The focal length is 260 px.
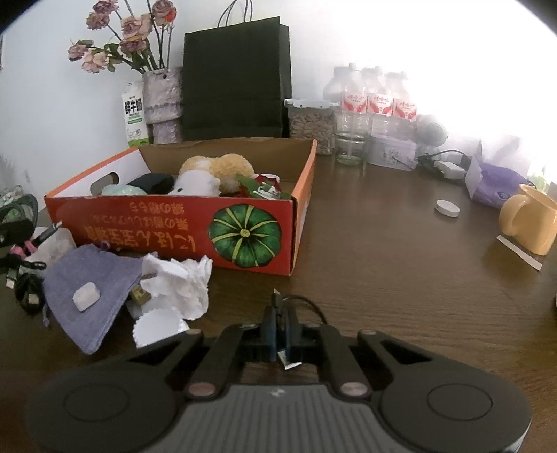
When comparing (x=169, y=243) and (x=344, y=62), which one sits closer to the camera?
(x=169, y=243)

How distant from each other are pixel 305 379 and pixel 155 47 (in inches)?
30.61

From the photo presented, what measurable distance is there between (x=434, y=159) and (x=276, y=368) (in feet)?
2.01

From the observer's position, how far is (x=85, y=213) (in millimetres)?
222

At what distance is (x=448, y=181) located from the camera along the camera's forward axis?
45.2 cm

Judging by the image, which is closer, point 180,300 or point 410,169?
point 180,300

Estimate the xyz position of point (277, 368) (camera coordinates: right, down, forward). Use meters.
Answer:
(-0.001, 0.074, 0.153)

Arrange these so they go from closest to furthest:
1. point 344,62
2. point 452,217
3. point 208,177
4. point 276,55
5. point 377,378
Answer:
point 377,378 → point 208,177 → point 452,217 → point 276,55 → point 344,62

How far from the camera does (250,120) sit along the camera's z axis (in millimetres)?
531

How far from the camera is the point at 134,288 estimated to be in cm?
17.8

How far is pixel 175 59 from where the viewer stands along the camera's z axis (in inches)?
21.33

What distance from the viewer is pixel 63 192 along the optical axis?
0.26m

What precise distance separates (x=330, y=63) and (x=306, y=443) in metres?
0.69

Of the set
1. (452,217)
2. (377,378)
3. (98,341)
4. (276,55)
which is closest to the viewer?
(377,378)

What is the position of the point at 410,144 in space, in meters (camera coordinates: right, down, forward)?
(0.275, -0.224, 0.462)

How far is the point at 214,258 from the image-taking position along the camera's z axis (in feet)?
0.73

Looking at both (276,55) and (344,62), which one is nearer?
(276,55)

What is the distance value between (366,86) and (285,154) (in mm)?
329

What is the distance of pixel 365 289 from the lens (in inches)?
8.29

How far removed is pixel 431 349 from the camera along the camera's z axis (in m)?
0.16

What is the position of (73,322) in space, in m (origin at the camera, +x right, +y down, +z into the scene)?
(-0.174, 0.060, 0.162)

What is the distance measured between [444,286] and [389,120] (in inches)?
18.25

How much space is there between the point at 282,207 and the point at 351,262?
0.10 metres
